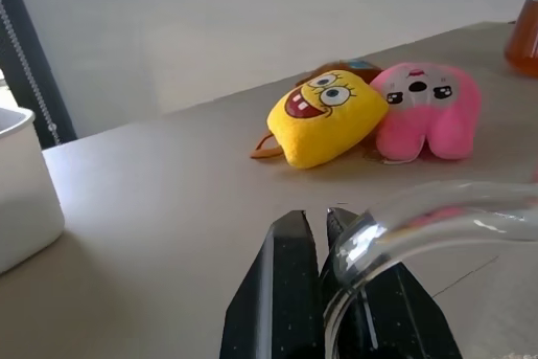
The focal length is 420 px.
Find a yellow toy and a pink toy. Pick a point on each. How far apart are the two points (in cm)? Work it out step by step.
Yellow toy: pixel (327, 114), depth ≈ 31.6 cm
Pink toy: pixel (434, 98), depth ≈ 31.8 cm
Difference across the image ≈ 8.4 cm
Depth difference = 31.8 − 31.6 = 0.2 cm
Total distance = √(difference across the image² + depth difference²) = √(8.4² + 0.2²) = 8.4 cm
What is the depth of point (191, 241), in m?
0.278
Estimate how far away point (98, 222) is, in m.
0.312
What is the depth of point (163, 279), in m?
0.249
